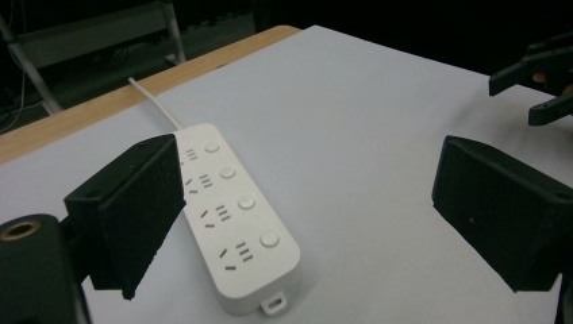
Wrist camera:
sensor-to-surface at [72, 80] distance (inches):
77.5
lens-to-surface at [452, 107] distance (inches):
16.8
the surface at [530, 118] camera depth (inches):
11.5
